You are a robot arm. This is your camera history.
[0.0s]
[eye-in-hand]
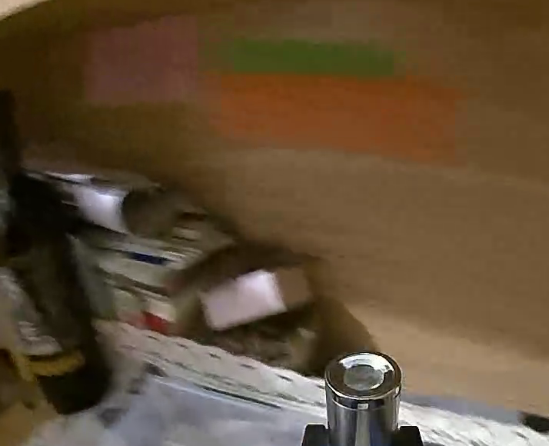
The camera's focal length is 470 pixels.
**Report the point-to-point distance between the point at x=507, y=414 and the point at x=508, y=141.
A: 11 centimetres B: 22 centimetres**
B

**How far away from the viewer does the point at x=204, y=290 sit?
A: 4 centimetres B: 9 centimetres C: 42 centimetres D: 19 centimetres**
C

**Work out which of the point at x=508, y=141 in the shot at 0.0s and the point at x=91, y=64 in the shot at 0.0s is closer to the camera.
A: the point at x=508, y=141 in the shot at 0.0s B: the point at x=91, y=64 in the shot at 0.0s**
A

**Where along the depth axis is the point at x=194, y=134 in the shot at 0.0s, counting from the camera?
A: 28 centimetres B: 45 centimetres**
B

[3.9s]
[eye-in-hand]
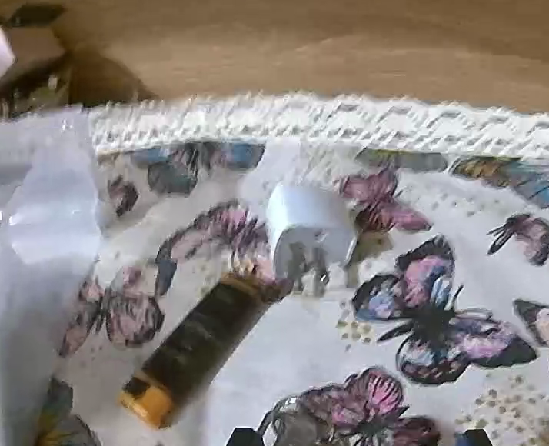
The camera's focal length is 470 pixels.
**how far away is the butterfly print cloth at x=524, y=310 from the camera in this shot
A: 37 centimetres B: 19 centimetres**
B

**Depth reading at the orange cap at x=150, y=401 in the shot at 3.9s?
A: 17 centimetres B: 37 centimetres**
A

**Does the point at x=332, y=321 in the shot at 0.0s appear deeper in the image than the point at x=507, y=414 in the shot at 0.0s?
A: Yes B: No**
A

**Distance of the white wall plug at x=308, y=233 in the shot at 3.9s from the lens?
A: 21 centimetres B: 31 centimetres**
A

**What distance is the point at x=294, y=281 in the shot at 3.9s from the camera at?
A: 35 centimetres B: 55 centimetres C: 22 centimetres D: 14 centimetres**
C

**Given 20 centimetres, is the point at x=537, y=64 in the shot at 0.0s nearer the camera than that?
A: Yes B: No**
B

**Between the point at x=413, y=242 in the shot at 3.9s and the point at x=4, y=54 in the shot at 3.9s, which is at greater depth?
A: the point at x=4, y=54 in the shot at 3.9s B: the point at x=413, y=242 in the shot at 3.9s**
A

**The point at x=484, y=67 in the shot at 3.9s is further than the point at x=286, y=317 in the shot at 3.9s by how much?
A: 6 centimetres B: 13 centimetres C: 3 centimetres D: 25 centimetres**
B

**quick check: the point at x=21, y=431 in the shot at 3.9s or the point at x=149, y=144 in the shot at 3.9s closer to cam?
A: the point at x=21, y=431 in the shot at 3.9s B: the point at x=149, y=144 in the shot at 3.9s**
A

